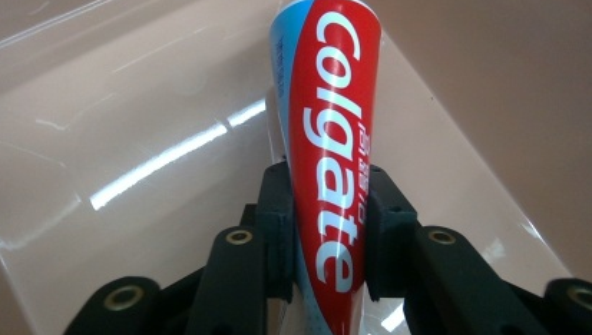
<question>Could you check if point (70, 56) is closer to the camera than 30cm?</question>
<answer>Yep</answer>
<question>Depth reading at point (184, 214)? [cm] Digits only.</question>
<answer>11.6</answer>
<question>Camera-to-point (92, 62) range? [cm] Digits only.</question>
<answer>12.5</answer>
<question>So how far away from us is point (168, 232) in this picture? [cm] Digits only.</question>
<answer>11.4</answer>
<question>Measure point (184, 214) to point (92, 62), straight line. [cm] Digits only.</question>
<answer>7.4</answer>
